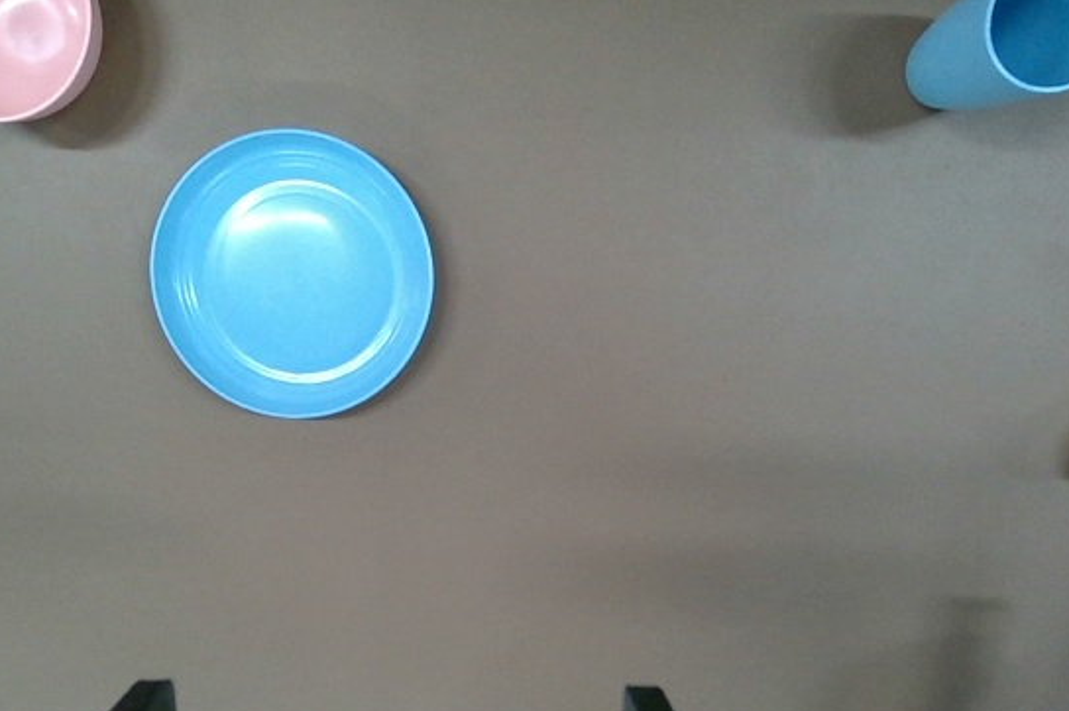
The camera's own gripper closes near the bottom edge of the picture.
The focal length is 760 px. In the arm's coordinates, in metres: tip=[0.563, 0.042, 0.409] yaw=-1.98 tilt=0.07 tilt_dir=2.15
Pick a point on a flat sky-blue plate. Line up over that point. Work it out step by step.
Flat sky-blue plate: pixel (291, 275)
Spot straight below the gripper: (457, 412)
Gap right in the image ≈ -0.117 m
Gap up in the image ≈ 0.101 m
Image right, in the arm's axes = (cos(yaw), sin(yaw)) = (cos(-1.98), sin(-1.98)) = (-0.398, -0.917)
Image up, in the arm's axes = (-sin(yaw), cos(yaw)) = (0.917, -0.398)
Move = gap right × image right + gap up × image up = -0.117 × (-0.398, -0.917) + 0.101 × (0.917, -0.398) = (0.139, 0.067) m
Goal = tip + move = (0.563, 0.042) + (0.139, 0.067) = (0.702, 0.109) m
Distance to move = √(0.139² + 0.067²) = 0.154 m
Lined up before moving (within 0.02 m)? 0.154 ≥ 0.02, so no
